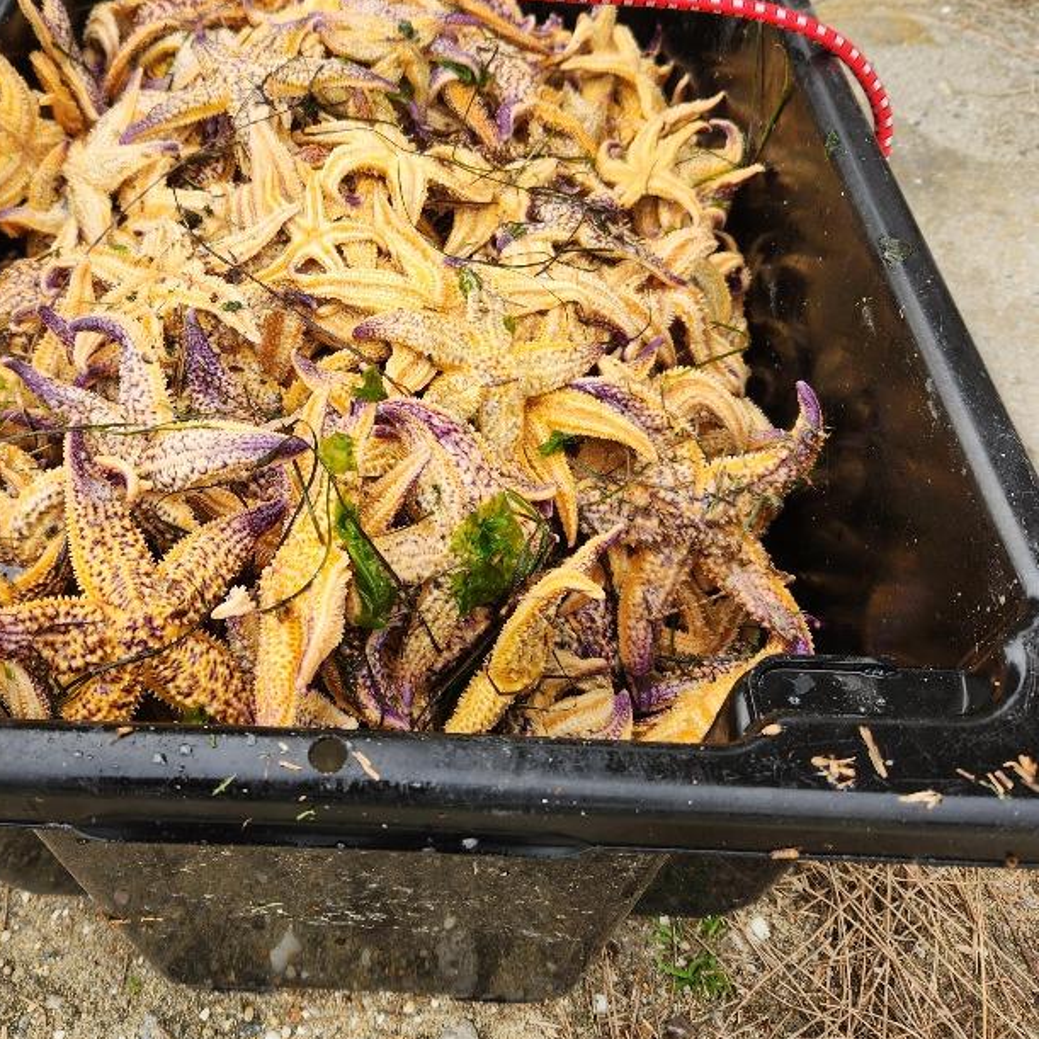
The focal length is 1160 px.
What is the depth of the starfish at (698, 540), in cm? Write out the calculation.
Opposite edges: (632, 387), (632, 680)
Actual size ≈ 11.9 cm
Size in pixels = 680 - 387 = 293 px
Depth = focal length · actual size / size in pixels = 1160 · 11.9 / 293 = 47.1 cm
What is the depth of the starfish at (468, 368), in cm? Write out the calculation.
Opposite edges: (359, 333), (526, 459)
Actual size ≈ 8.7 cm
Size in pixels = √((526 - 359)² + (459 - 333)²) = 209 px
Depth = focal length · actual size / size in pixels = 1160 · 8.7 / 209 = 48.3 cm
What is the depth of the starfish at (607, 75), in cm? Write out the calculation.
Opposite edges: (576, 20), (662, 110)
Actual size ≈ 7.3 cm
Size in pixels = √((662 - 576)² + (110 - 20)²) = 124 px
Depth = focal length · actual size / size in pixels = 1160 · 7.3 / 124 = 68.3 cm
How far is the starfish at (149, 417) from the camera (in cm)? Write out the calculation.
Opposite edges: (43, 312), (273, 463)
Actual size ≈ 10.8 cm
Size in pixels = √((273 - 43)² + (463 - 312)²) = 275 px
Depth = focal length · actual size / size in pixels = 1160 · 10.8 / 275 = 45.6 cm
